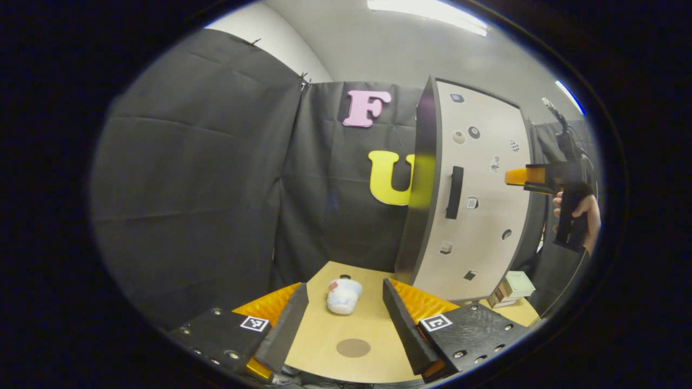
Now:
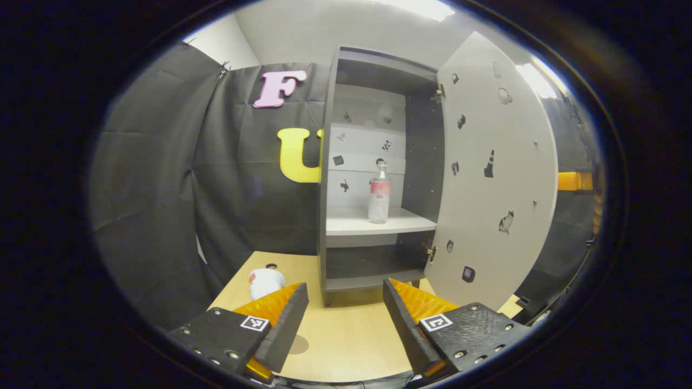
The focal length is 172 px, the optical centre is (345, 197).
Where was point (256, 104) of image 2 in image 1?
[345, 122]
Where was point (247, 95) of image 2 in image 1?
[335, 112]
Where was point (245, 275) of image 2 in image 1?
[321, 283]
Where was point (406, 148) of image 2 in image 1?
hidden
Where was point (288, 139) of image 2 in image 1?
[378, 161]
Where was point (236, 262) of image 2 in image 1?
[309, 269]
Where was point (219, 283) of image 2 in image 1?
[280, 284]
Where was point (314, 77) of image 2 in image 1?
[399, 100]
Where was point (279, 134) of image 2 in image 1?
[370, 155]
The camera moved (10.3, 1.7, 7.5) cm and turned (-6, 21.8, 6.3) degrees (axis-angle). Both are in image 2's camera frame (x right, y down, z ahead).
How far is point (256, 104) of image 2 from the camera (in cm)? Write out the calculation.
Match in image 1: (345, 122)
Lens distortion: too large to triangulate
Depth ~ 74.3 cm
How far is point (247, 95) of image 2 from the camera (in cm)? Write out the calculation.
Match in image 1: (335, 112)
Lens distortion: too large to triangulate
Depth ~ 71.8 cm
